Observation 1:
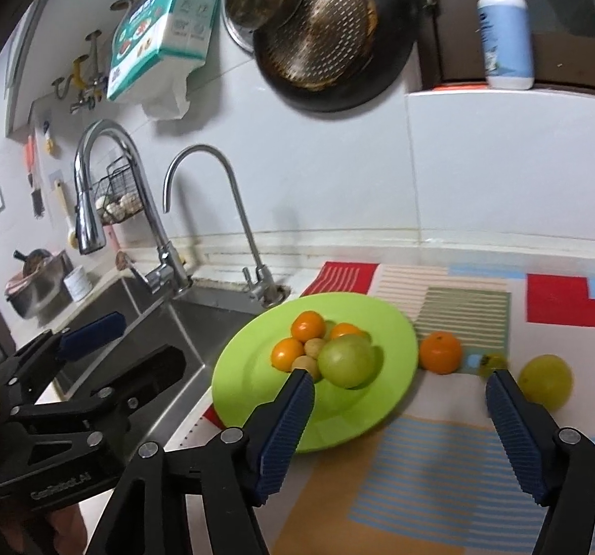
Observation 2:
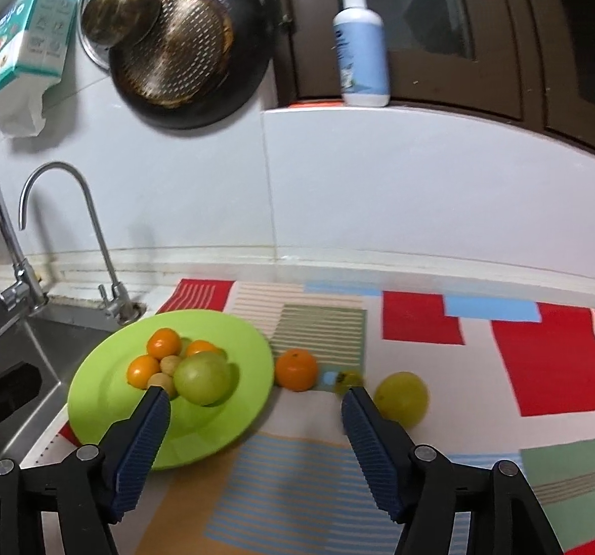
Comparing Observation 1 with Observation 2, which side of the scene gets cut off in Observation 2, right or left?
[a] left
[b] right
a
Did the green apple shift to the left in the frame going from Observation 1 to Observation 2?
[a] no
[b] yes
b
